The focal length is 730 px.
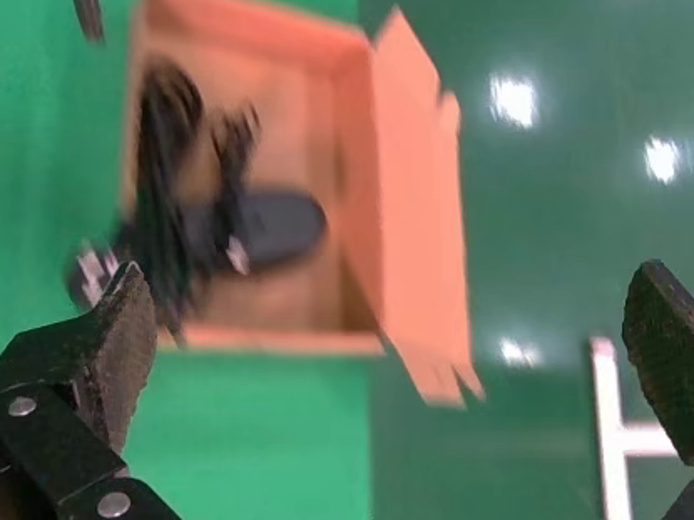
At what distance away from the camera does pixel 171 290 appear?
470 mm

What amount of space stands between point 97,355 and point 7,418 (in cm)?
1.9

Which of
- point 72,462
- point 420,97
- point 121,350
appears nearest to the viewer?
point 72,462

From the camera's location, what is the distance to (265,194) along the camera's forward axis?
1.728 feet

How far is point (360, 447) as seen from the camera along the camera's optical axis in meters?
0.541

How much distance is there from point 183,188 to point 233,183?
36 millimetres

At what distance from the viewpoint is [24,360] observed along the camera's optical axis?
11.1 centimetres

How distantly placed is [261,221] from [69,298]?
0.140 metres

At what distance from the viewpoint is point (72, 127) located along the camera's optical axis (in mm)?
479

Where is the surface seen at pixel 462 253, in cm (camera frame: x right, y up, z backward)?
(10.0, 0.6, -64.0)

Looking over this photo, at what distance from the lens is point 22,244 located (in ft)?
1.454

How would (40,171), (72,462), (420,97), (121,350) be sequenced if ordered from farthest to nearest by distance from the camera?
1. (420,97)
2. (40,171)
3. (121,350)
4. (72,462)

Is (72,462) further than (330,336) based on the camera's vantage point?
No

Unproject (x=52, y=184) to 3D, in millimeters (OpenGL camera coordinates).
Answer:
(-189, 48, -463)

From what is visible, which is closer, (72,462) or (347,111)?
(72,462)

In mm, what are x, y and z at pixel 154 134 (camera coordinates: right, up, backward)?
(-131, 85, -491)

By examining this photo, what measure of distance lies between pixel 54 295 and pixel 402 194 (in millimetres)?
280

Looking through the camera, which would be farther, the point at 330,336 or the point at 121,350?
the point at 330,336

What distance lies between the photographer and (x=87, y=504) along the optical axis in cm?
8.2

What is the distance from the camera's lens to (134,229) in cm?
47.5

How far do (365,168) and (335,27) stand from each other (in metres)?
0.114

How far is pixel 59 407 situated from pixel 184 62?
0.474m

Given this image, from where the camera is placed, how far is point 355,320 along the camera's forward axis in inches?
22.17
